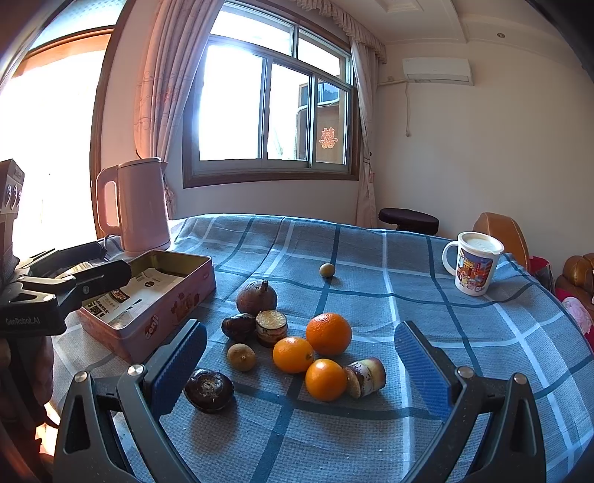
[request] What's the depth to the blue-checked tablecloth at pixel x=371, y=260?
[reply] Around 0.445 metres.
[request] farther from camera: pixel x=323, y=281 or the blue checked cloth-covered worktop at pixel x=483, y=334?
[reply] Pixel x=323, y=281 is deeper.
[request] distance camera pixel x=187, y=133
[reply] 1.045 metres.
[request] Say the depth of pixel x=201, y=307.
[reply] Its depth is about 0.297 metres.
